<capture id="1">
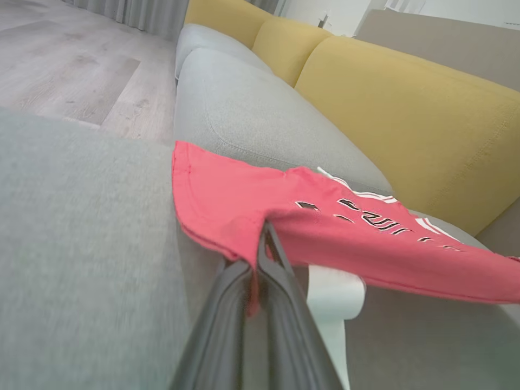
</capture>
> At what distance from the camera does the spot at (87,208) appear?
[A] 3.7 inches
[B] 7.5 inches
[B] 7.5 inches
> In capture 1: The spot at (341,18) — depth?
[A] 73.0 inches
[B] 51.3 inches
[A] 73.0 inches
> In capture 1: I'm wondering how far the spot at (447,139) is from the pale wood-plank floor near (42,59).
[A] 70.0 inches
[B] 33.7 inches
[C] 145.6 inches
[A] 70.0 inches
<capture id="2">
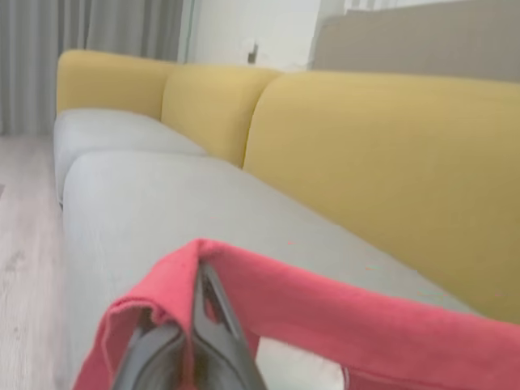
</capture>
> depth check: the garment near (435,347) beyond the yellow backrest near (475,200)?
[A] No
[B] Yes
[A] No
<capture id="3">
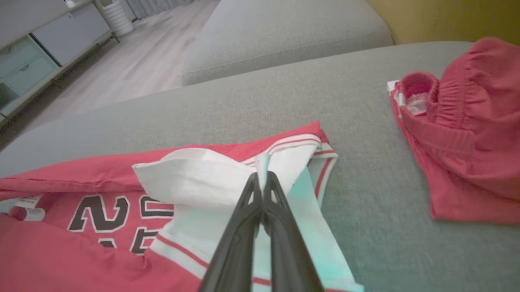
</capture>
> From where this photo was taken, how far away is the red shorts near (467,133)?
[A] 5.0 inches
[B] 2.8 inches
[A] 5.0 inches
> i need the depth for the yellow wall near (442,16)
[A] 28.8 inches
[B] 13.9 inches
[B] 13.9 inches
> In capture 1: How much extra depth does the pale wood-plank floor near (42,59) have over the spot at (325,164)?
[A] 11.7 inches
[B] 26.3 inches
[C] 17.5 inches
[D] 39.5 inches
[B] 26.3 inches
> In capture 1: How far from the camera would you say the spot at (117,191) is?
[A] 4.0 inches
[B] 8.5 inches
[B] 8.5 inches
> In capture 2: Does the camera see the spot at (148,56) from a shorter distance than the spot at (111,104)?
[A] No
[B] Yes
[A] No
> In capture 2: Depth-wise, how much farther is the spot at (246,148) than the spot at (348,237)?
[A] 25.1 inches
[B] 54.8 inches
[A] 25.1 inches
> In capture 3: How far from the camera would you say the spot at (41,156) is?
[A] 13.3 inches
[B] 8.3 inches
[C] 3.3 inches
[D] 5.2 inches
[A] 13.3 inches
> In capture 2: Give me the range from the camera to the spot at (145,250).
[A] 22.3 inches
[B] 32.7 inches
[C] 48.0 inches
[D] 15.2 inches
[A] 22.3 inches
